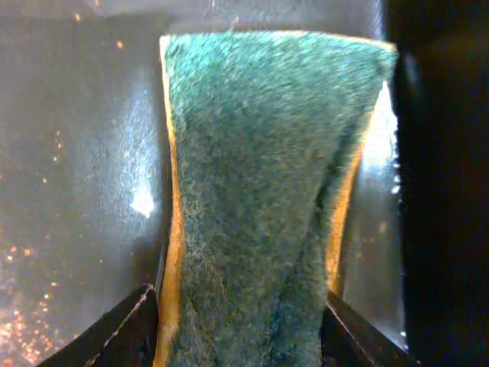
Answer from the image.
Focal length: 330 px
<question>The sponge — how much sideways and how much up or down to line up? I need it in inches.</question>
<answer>0.4 inches right, 2.2 inches up</answer>
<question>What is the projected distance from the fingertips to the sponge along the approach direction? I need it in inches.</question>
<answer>about 0.6 inches</answer>
